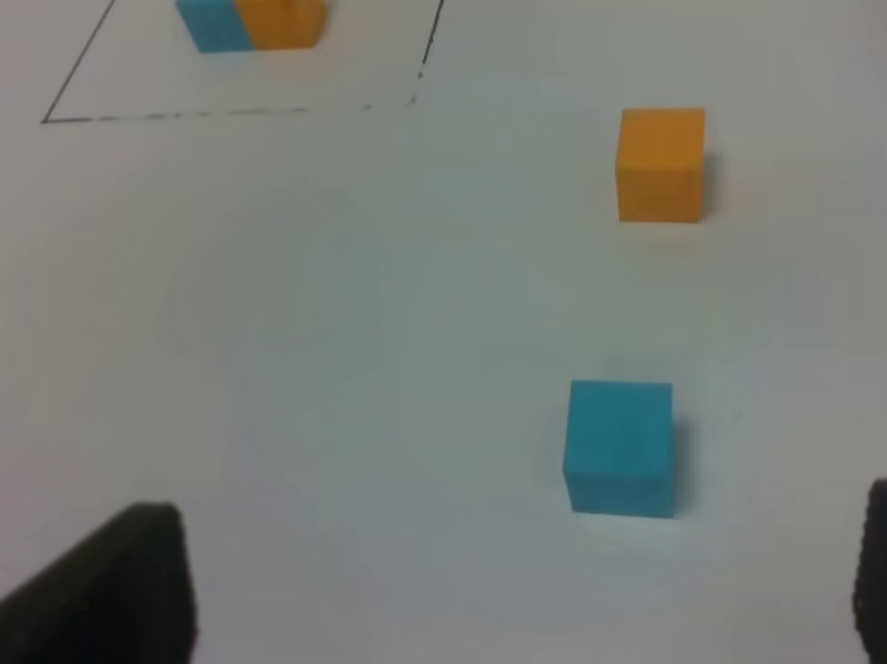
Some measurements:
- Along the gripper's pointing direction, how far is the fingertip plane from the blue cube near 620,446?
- 207 millimeters ahead.
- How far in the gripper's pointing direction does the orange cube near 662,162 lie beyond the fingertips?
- 328 millimeters or so.
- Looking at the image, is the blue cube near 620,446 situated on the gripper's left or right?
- My answer: right.
